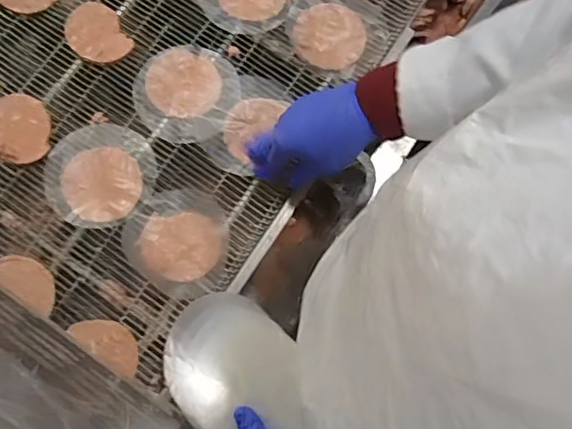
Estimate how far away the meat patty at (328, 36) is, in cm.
63.5
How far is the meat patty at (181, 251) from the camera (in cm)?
57.3
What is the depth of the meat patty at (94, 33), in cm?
63.8
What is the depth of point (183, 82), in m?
0.618
